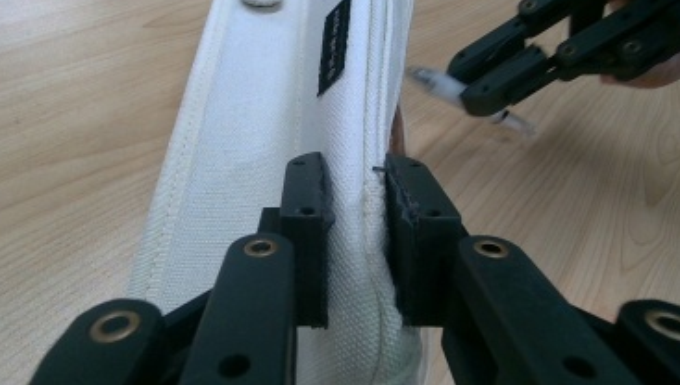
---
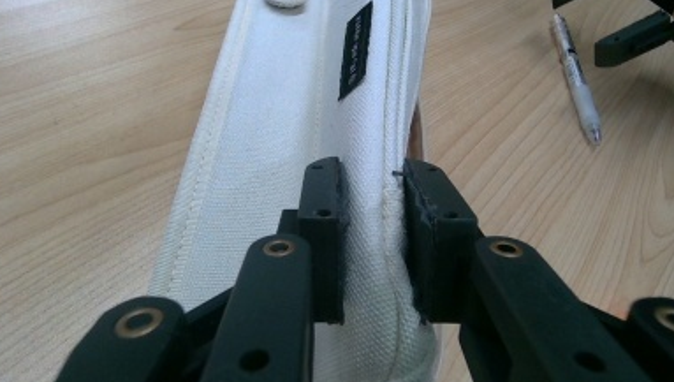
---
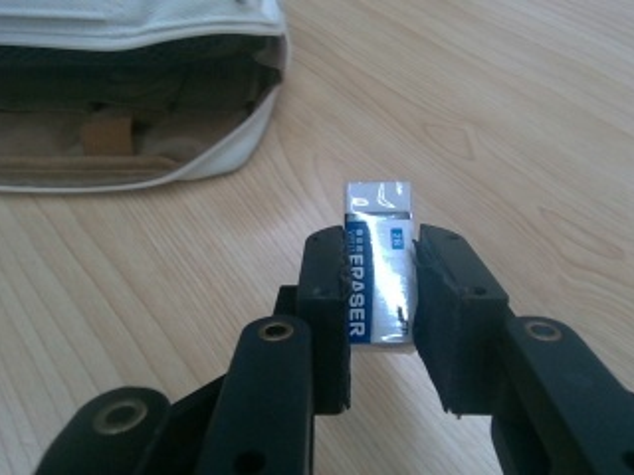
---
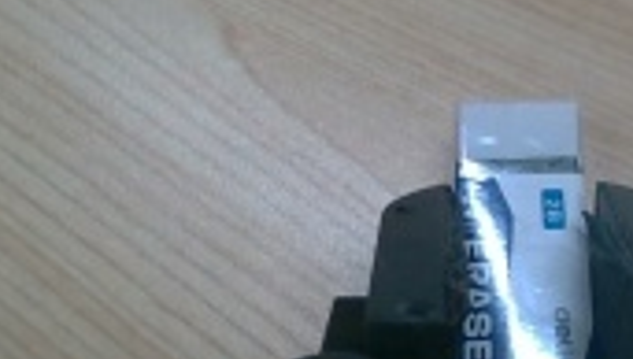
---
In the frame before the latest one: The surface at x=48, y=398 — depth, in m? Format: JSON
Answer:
{"result_m": 0.166}
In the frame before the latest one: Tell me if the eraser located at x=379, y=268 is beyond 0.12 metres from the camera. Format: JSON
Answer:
{"result": false}
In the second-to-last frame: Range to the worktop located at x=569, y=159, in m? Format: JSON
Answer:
{"result_m": 0.190}
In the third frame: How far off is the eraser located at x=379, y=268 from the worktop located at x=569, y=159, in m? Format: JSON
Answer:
{"result_m": 0.147}
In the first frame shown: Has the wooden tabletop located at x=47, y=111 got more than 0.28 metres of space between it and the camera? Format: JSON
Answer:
{"result": false}
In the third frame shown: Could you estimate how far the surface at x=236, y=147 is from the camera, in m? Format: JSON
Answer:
{"result_m": 0.201}
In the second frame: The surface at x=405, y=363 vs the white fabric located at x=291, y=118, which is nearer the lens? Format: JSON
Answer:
{"result": "surface at x=405, y=363"}
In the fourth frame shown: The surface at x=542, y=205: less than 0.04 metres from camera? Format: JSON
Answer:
{"result": false}
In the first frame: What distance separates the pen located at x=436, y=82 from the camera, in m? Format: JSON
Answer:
{"result_m": 0.201}
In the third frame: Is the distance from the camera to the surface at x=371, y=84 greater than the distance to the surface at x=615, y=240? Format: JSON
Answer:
{"result": true}
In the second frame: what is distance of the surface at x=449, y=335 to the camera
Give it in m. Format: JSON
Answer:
{"result_m": 0.172}
